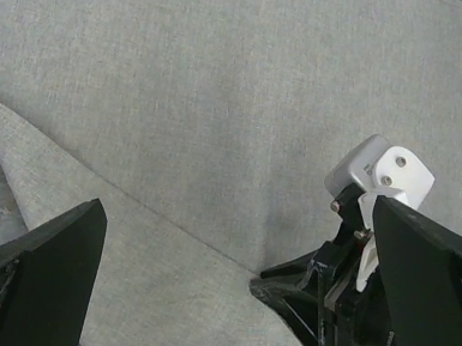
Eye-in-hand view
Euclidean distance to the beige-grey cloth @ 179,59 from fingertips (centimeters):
26
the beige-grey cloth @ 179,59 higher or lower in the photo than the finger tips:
higher
